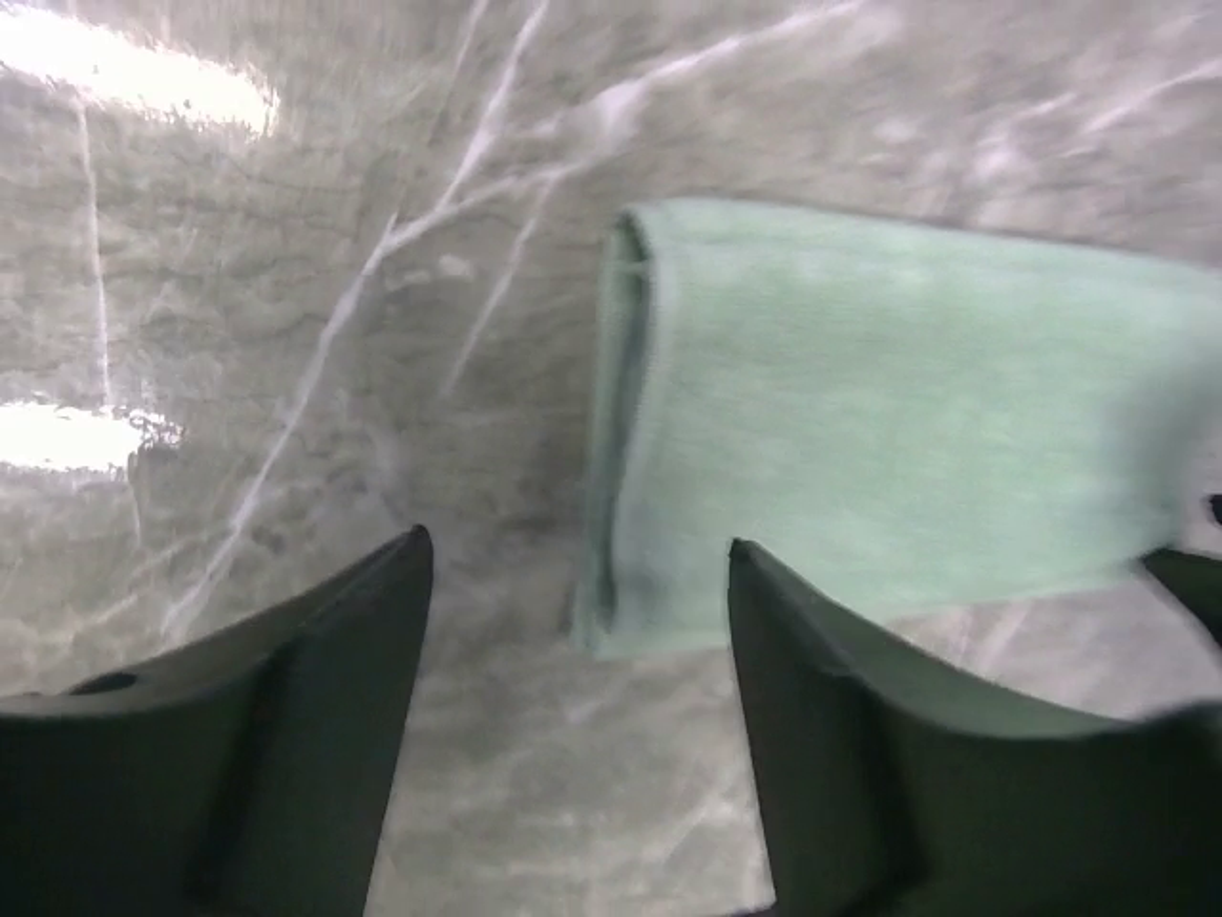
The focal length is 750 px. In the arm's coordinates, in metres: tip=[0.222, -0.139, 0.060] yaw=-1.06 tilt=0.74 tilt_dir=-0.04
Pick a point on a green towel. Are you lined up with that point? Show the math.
Green towel: at (944, 415)
Going straight down, the gripper lands at: (495, 478)
Error right in the picture ≈ 0.156 m
Error up in the picture ≈ 0.007 m
Picture right, in the arm's axes = (cos(yaw), sin(yaw)) = (cos(-1.06), sin(-1.06)) = (0.489, -0.872)
Picture up, in the arm's axes = (-sin(yaw), cos(yaw)) = (0.872, 0.489)
Move = error right × picture right + error up × picture up = 0.156 × (0.489, -0.872) + 0.007 × (0.872, 0.489) = (0.082, -0.133) m
Target = tip + move = (0.222, -0.139) + (0.082, -0.133) = (0.304, -0.272) m
Length of the move = √(0.082² + (-0.133)²) = 0.156 m
Lined up (within 0.02 m)? 0.156 ≥ 0.02, so no
